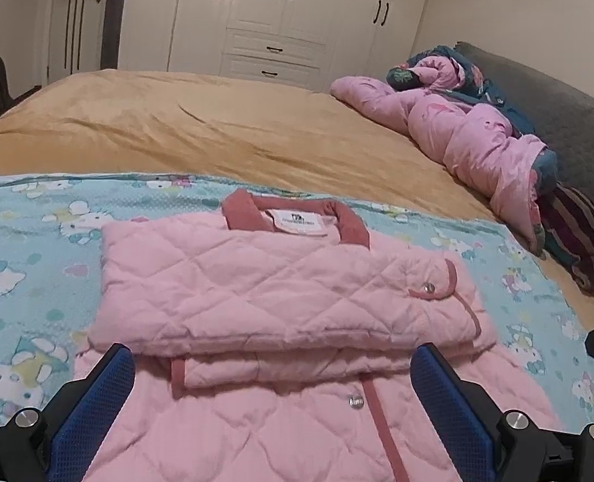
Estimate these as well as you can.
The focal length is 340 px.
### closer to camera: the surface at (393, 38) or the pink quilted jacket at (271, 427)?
the pink quilted jacket at (271, 427)

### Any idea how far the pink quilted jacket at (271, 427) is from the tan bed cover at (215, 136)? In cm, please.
73.6 cm

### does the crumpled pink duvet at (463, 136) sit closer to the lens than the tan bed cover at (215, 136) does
no

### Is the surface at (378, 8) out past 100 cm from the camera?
yes

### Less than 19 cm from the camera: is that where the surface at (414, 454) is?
no

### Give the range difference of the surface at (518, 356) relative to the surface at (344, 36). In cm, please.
-196.5 cm

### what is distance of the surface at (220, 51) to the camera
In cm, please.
225.7 cm

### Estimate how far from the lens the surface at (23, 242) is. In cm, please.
36.7 cm

